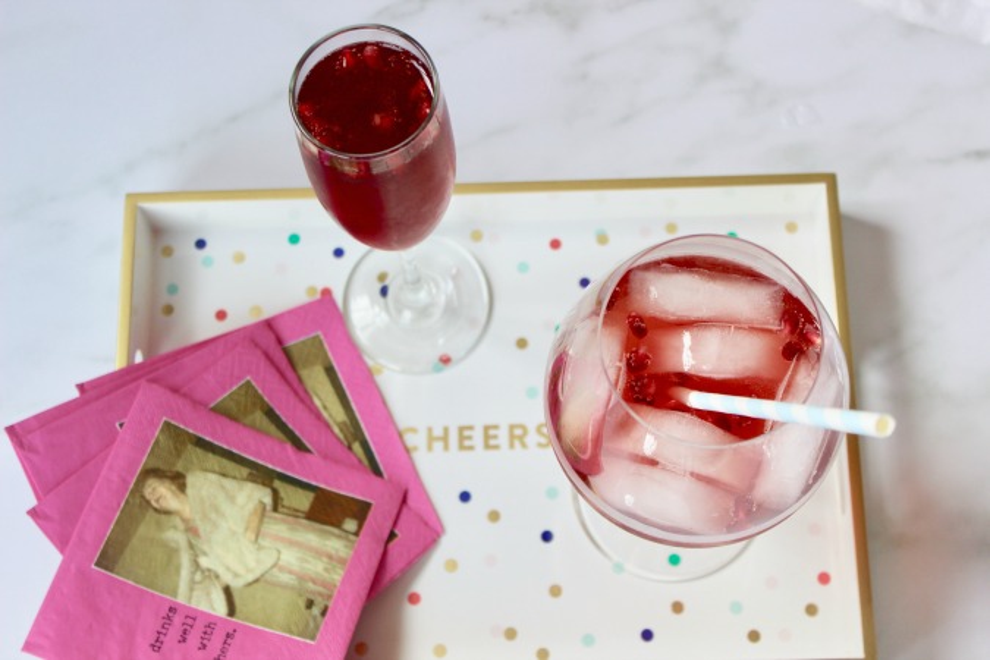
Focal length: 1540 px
<question>What distance is the ice cube at (681,445) from the camera at? A rough figure will do. Say it as you would aloud.</question>
<answer>fifty centimetres</answer>
<question>I need the width of the clear drink with ice at (695,351). A rough figure will do. Say it as you would aloud.</question>
<answer>eleven centimetres</answer>
<question>the glass rim at (725,239), width
A rough figure will do. Say it as you would aloud.</question>
<answer>eight centimetres</answer>
